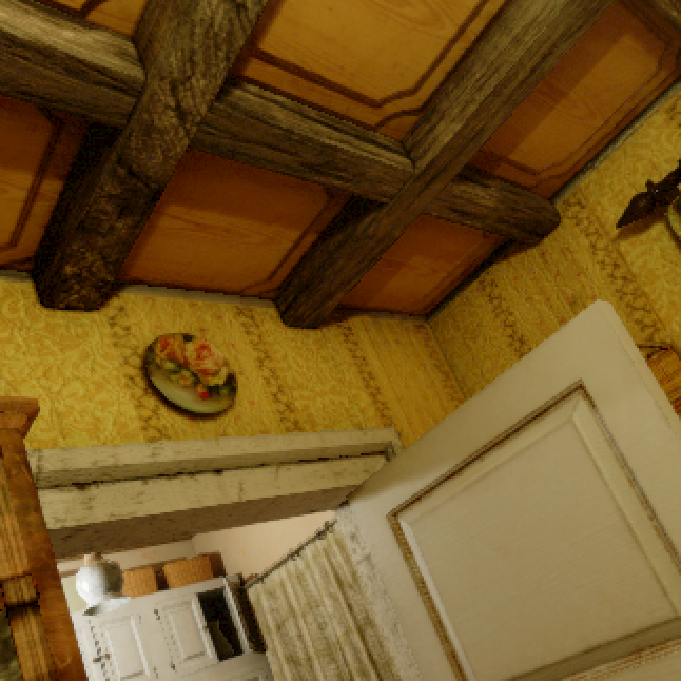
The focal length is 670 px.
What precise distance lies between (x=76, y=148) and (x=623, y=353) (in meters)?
1.42

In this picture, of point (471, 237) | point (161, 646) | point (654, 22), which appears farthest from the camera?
point (161, 646)

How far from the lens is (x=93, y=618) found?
358 cm

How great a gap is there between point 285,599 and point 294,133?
2.77 metres

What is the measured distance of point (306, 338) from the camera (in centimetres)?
263

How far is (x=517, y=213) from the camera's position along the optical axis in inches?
101

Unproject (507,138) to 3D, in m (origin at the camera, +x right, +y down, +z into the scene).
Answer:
(0.57, -0.66, 2.36)

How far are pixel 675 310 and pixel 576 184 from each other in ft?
2.14

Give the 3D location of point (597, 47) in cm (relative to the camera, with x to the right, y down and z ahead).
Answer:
(79, -87, 216)

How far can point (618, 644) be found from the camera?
61.4 inches

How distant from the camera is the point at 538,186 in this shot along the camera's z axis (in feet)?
8.76

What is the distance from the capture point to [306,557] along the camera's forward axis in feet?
12.2

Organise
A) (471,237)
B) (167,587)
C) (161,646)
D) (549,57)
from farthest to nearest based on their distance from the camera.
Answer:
(167,587) > (161,646) > (471,237) > (549,57)

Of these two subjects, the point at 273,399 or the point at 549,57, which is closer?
the point at 549,57

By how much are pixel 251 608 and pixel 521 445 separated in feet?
9.11

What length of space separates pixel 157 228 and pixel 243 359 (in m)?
0.50

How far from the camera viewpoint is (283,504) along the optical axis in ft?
7.01

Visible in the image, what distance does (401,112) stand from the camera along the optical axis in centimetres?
209

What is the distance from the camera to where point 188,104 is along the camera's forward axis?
5.43ft

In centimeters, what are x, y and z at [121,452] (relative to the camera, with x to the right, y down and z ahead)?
(-56, 30, 179)

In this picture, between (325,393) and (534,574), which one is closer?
(534,574)

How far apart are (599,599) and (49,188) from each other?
1.76 meters

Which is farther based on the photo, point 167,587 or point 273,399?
point 167,587
